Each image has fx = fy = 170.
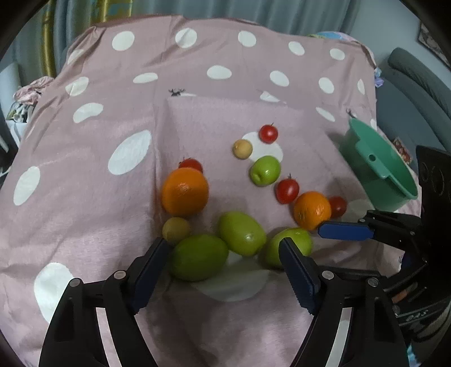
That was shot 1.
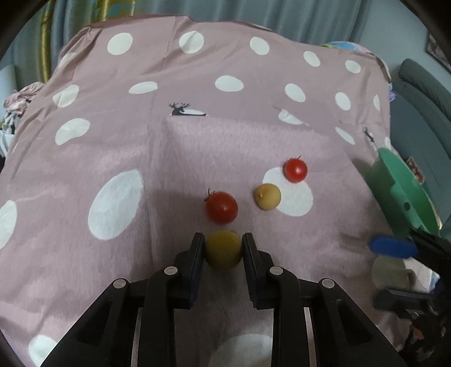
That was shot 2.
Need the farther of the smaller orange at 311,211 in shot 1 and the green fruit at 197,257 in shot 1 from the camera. the smaller orange
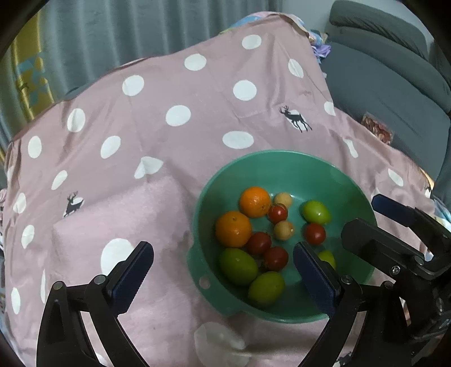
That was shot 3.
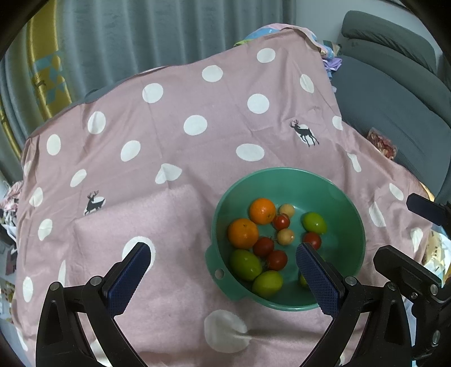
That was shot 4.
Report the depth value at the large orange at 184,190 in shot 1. 0.143 metres
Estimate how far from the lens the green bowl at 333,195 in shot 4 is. 0.236 metres
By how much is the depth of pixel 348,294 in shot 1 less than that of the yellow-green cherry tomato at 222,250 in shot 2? 0.049 metres
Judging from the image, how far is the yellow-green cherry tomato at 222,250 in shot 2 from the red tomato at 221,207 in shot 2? 0.046 metres
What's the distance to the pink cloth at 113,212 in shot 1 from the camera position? 0.141 metres
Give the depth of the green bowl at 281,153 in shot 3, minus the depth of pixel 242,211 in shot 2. 0.054 metres
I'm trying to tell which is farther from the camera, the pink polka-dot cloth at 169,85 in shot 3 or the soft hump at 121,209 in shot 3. the pink polka-dot cloth
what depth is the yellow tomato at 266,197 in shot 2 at 0.164 metres
